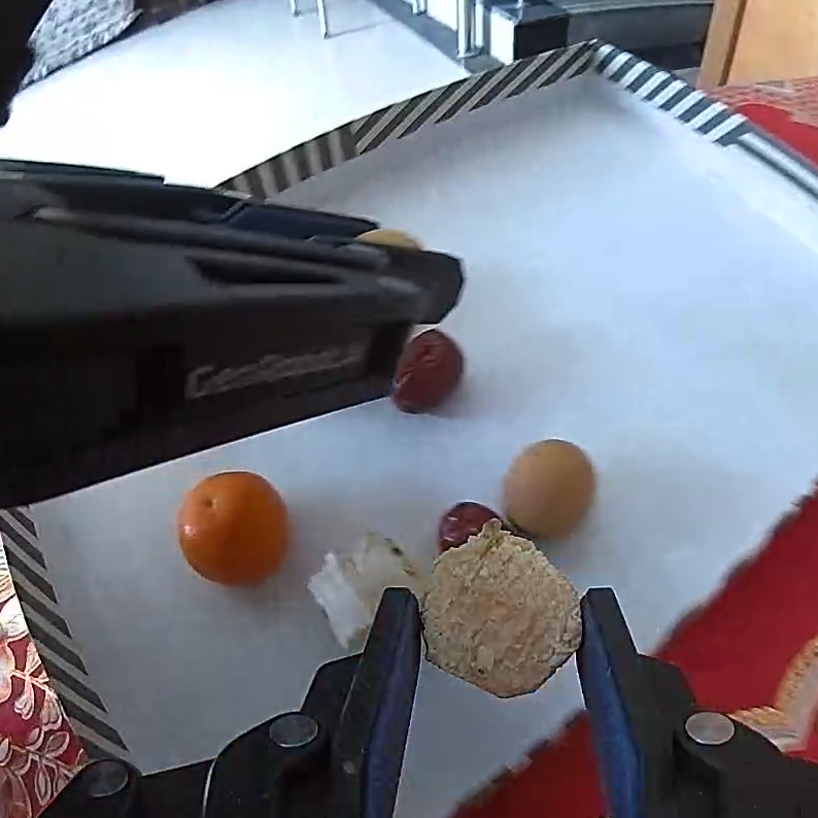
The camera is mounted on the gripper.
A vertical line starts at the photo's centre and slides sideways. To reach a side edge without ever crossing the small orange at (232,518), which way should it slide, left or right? right
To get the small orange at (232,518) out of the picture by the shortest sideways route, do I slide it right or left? left
